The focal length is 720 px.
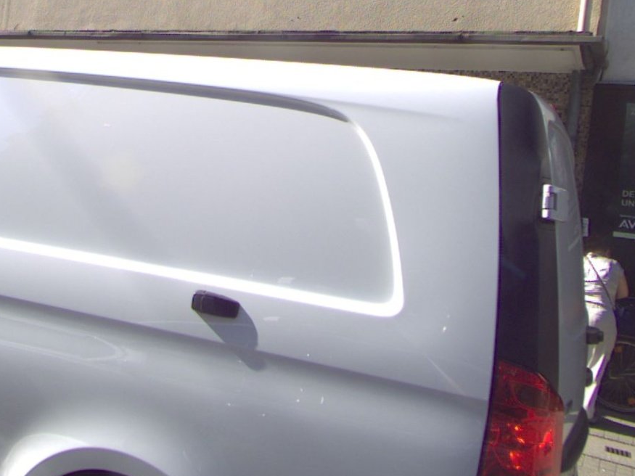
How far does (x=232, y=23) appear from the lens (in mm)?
8625

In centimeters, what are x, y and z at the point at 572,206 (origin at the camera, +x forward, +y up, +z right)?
(158, 7, 51)

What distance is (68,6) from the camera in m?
9.66

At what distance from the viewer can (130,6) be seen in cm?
924

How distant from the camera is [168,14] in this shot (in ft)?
29.6

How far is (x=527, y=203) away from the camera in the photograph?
138 cm

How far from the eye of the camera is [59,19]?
31.9 feet

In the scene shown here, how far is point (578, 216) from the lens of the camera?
1585 millimetres

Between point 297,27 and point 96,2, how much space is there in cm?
315

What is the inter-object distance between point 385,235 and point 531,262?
0.30 m

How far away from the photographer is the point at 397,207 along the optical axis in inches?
67.9

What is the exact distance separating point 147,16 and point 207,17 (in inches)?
36.8

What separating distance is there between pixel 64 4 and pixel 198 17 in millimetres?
2306

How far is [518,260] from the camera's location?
157 centimetres

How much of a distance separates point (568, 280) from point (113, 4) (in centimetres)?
895

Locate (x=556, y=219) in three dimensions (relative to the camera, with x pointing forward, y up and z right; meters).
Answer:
(1.47, 0.04, 0.45)

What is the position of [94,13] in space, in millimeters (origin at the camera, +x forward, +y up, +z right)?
(9451, 3003, -3105)
